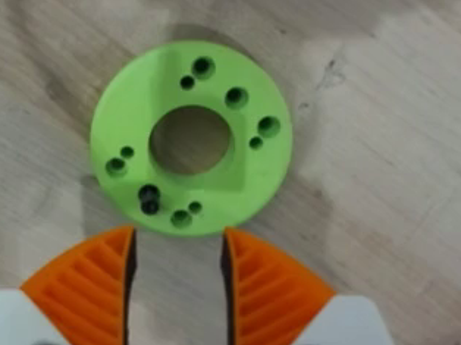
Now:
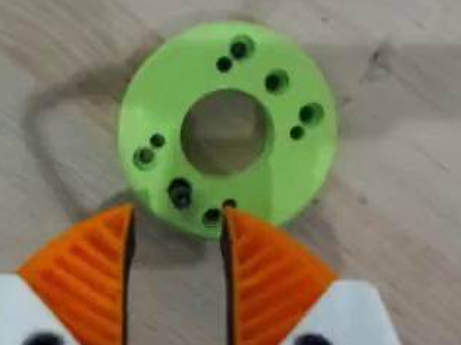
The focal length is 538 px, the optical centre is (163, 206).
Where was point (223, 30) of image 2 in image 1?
[186, 50]
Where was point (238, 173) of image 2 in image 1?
[203, 173]
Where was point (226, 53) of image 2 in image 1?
[189, 72]
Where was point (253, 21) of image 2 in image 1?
[214, 37]
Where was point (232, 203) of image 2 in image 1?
[197, 204]
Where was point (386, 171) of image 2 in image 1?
[339, 168]
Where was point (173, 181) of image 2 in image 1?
[143, 187]
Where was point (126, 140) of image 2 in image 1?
[98, 150]
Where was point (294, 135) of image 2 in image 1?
[253, 145]
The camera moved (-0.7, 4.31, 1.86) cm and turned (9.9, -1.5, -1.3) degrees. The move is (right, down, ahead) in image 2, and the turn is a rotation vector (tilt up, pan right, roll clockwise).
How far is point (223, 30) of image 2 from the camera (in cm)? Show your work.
Match in image 1: (186, 50)
Lens distortion: small
With the camera's turn undone = (186, 50) rotated by (-9.9, 1.5, 1.3) degrees = (202, 147)
Parallax in y = 147 − 30 = 117 px
Pixels from centre = 147 − 206 = -59 px
Depth = (focal length × move down − pixels from centre × move ahead) ÷ parallax = (538 × 4.31 − (-59) × 1.86) ÷ 117 = (2318.78 − (-109.74)) ÷ 117 = 2428.52 ÷ 117 = 20.8 cm
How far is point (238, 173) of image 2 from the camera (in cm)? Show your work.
Match in image 1: (203, 173)
Lens distortion: small
With the camera's turn undone = (203, 173) rotated by (-9.9, 1.5, 1.3) degrees = (217, 267)
Parallax in y = 267 − 173 = 94 px
Pixels from centre = 267 − 206 = 61 px
Depth = (focal length × move down − pixels from centre × move ahead) ÷ parallax = (538 × 4.31 − 61 × 1.86) ÷ 94 = (2318.78 − 113.46) ÷ 94 = 2205.32 ÷ 94 = 23.5 cm
